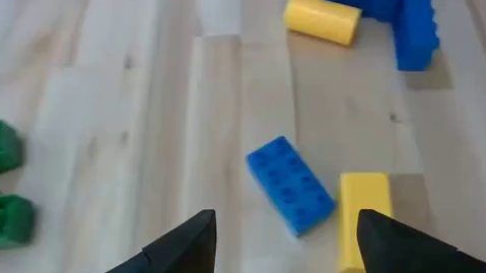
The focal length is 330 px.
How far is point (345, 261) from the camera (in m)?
0.202
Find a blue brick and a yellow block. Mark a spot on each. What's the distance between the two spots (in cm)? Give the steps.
Blue brick: pixel (413, 24), depth ≈ 26.0 cm
Yellow block: pixel (321, 18), depth ≈ 28.1 cm
Gap across the image ≈ 7.1 cm
Depth gap = 28.1 - 26.0 = 2.1 cm
Distance = √(gap across the image² + depth gap²) = √(7.1² + 2.1²) = 7.4 cm
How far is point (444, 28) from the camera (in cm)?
30.0
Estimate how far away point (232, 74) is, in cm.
28.7
